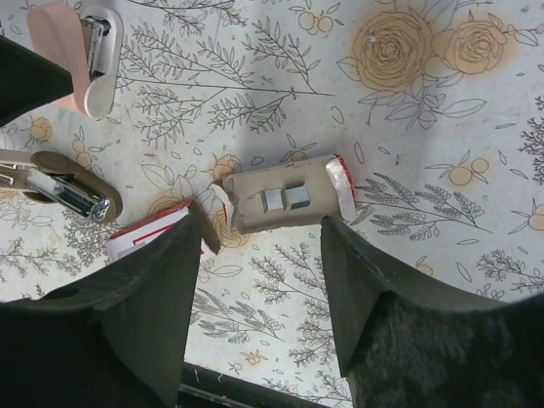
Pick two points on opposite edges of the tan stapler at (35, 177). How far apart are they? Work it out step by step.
Real size: about 3.4 cm
Edge pixels: (30, 198), (42, 151)
Apparent size = sqrt((42 - 30)^2 + (198 - 151)^2) = 49 px
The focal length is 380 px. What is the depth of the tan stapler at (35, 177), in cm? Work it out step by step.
Distance = focal length * real size / apparent size = 380 * 3.4 / 49 = 26.4 cm
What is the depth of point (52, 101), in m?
0.194
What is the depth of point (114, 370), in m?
0.066
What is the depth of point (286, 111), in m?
0.222
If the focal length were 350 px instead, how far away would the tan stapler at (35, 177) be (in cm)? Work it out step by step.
Distance = focal length * real size / apparent size = 350 * 3.4 / 49 = 24.3 cm
